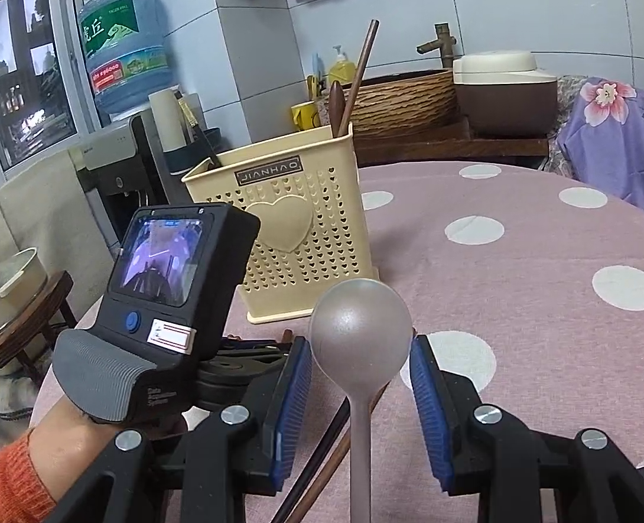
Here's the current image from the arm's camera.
Next, the distance between the spot at (303,20) and the basket at (295,227). Answer in centimetres. Reply in plain English.
Answer:
The distance from the spot at (303,20) to the basket at (295,227) is 119.4 centimetres.
Camera-to-basket at (295,227) range? Answer in centimetres. Reply in plain English.
Answer:
The depth of the basket at (295,227) is 29.4 centimetres.
How far away from the viewer does the gray spoon at (360,334) sit? Answer in centimetres. Reply in plain English.
Answer:
In this image, the depth of the gray spoon at (360,334) is roughly 12.1 centimetres.
